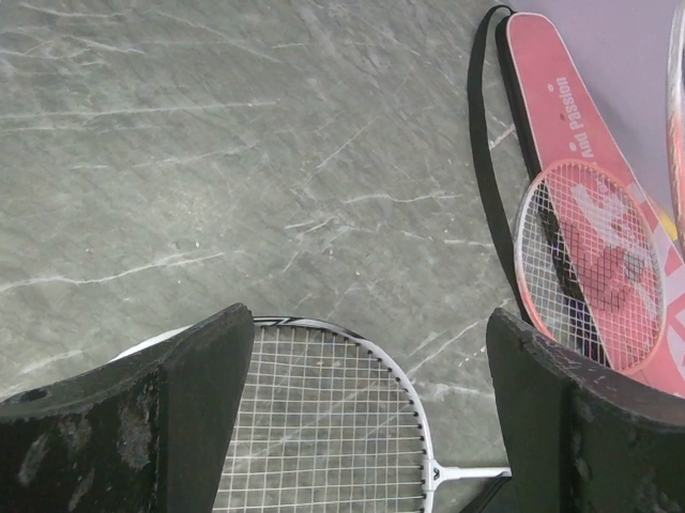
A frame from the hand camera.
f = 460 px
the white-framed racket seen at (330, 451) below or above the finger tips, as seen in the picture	Below
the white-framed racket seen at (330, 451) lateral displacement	Left by 3.3 centimetres
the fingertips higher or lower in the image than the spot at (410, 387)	Higher
